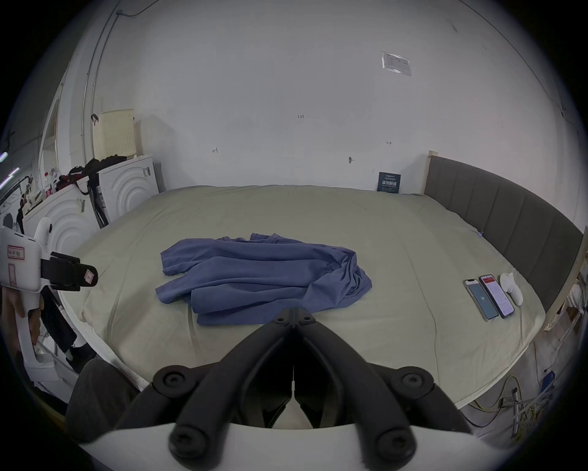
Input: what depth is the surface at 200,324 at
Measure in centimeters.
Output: 25.8 centimeters.
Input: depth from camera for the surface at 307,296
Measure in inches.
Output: 12.0 inches.
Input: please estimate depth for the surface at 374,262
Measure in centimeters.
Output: 41.5 centimeters.
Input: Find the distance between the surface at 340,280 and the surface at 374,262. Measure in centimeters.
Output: 16.3 centimeters.
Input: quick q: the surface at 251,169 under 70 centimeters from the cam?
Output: No.
